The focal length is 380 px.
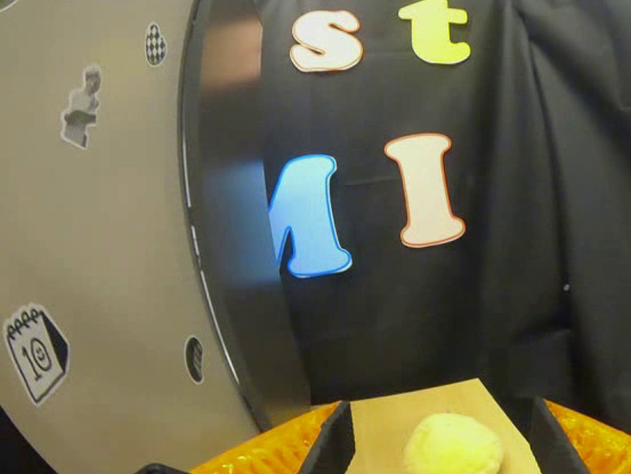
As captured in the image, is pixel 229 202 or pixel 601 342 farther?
pixel 601 342

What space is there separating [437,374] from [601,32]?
1112 millimetres

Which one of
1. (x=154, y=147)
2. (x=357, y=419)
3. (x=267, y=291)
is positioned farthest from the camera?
(x=357, y=419)

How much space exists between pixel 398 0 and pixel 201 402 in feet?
3.834

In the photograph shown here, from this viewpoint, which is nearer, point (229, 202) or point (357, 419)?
point (229, 202)

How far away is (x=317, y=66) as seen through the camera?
0.852 meters

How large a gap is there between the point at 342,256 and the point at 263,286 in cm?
34.3

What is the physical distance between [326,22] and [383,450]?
3.857 ft

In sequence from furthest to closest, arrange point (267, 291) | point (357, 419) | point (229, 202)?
point (357, 419), point (267, 291), point (229, 202)

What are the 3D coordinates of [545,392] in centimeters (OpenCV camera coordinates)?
(59.5, 48.9, 75.8)

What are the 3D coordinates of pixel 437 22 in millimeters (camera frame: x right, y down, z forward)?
(291, -729, 866)

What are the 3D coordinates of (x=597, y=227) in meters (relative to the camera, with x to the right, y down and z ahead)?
(0.613, -0.033, 0.629)

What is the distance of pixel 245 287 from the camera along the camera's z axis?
454 millimetres

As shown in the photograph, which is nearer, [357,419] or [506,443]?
[506,443]

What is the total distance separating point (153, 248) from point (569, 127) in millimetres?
872

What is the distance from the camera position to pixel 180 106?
1.094 feet

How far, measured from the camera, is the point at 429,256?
87.0 cm

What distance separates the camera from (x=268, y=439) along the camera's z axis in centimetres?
11.3

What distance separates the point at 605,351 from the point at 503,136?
0.673m

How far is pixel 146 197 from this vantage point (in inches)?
11.01

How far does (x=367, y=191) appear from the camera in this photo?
86.4 centimetres

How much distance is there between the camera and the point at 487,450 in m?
0.438

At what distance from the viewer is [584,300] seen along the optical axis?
0.660 meters
